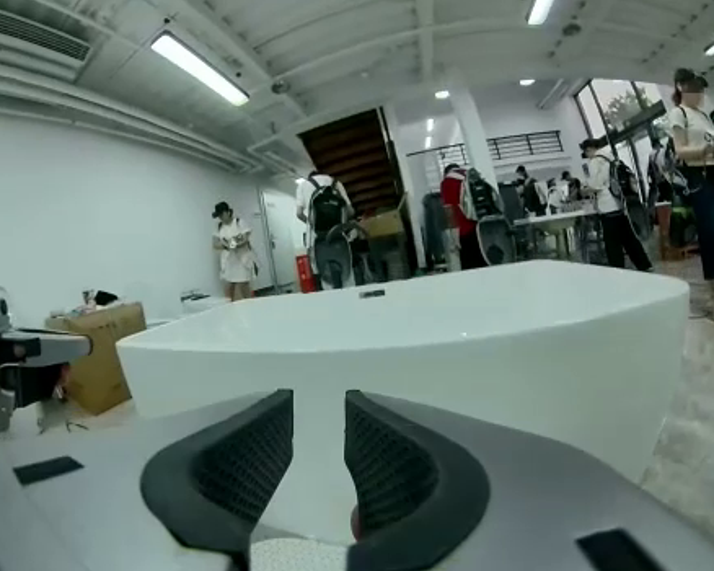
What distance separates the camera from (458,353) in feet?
1.077

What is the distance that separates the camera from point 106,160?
159.3 cm

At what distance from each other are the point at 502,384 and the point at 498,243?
1924 mm

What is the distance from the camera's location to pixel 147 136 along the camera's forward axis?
1.913 metres

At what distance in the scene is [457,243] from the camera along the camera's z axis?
2.363m

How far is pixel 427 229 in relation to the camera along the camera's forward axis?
311.3cm

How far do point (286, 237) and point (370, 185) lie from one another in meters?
2.109

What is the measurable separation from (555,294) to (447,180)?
170.5 cm

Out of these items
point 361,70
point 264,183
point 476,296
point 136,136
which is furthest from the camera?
point 264,183

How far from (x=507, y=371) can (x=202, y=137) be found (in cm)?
354.4

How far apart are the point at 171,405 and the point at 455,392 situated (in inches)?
25.20

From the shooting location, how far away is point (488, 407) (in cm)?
33.2

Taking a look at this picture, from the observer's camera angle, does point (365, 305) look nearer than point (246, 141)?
Yes

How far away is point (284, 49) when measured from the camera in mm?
1770

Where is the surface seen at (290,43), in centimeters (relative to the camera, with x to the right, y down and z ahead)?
(-57.9, -235.5, 171.1)

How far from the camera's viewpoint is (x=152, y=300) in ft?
7.057

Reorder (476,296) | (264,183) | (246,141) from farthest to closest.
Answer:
1. (264,183)
2. (246,141)
3. (476,296)

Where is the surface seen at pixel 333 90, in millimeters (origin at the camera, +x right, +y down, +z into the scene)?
(-249, -2513, 2637)

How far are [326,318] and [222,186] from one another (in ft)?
11.505

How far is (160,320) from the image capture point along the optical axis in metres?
1.904

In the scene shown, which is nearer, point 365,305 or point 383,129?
point 365,305

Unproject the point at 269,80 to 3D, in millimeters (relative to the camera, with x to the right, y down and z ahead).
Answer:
(-854, -2115, 1962)
